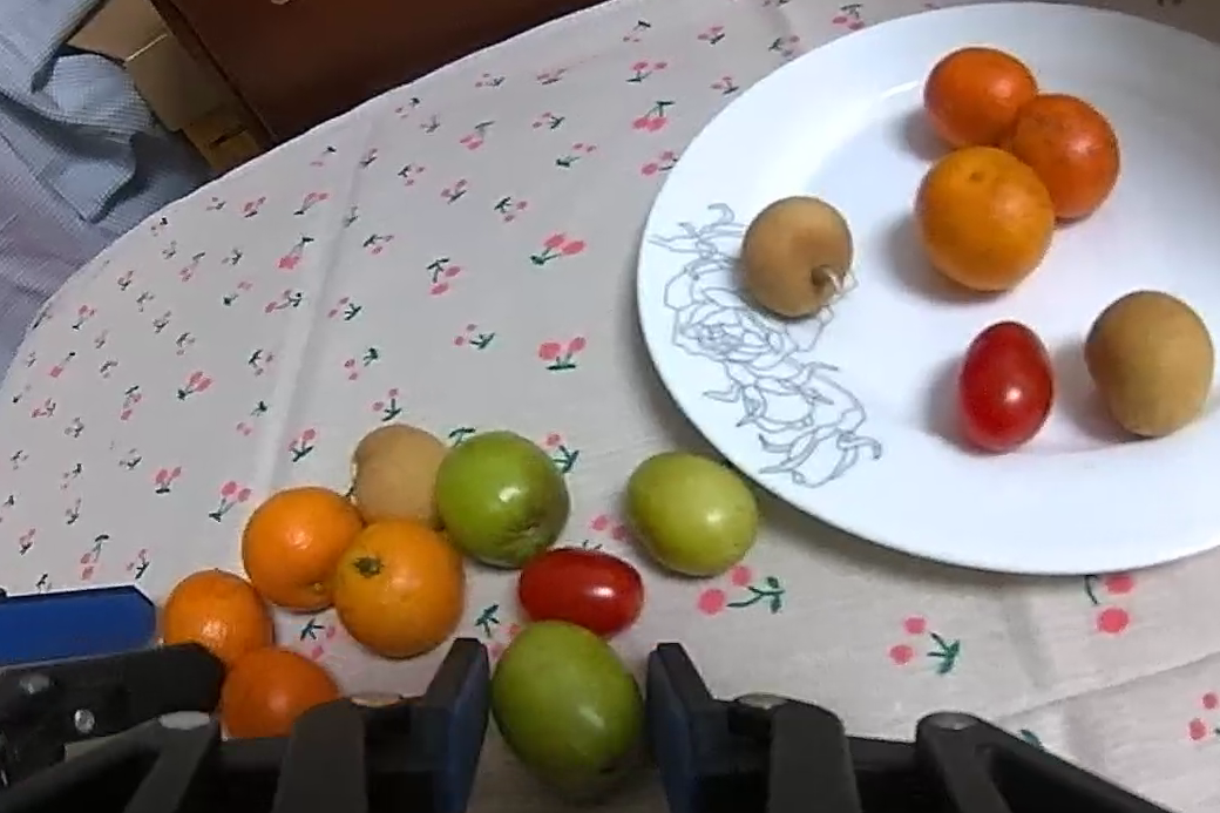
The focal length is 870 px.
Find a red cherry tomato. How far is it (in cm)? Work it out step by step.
Position in the image: (590, 590)
Edge pixels: (520, 575), (642, 604)
Size in the image = √((642 − 520)² + (604 − 575)²) = 125 px
Physical size ≈ 2.7 cm
Depth = focal length × physical size / size in the image = 870 × 2.7 / 125 = 18.8 cm
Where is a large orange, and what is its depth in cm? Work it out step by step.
Position in the image: (297, 537)
Edge pixels: (273, 602), (318, 486)
Size in the image = √((318 − 273)² + (602 − 486)²) = 124 px
Physical size ≈ 3.1 cm
Depth = focal length × physical size / size in the image = 870 × 3.1 / 124 = 21.8 cm
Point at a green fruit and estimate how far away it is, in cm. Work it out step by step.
Position in the image: (564, 702)
Edge pixels: (508, 646), (630, 769)
Size in the image = √((630 − 508)² + (769 − 646)²) = 173 px
Physical size ≈ 2.9 cm
Depth = focal length × physical size / size in the image = 870 × 2.9 / 173 = 14.6 cm
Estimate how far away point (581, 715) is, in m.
0.136
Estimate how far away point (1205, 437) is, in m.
0.142
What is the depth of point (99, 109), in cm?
54.5
